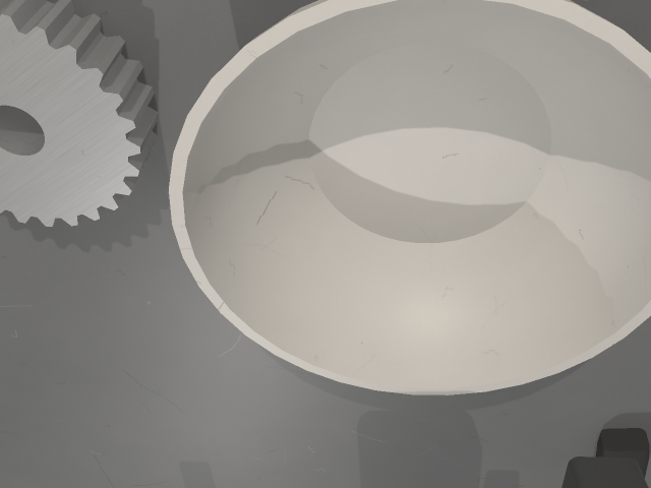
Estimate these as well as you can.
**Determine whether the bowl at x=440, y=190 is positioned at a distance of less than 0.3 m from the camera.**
Yep.

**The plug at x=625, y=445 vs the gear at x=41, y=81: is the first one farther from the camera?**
Yep.

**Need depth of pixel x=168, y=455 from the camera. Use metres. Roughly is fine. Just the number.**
0.30

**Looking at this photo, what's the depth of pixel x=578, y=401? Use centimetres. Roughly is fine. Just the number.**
24

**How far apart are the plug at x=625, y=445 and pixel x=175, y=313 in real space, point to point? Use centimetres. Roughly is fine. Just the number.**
16

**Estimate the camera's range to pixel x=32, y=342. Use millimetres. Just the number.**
252

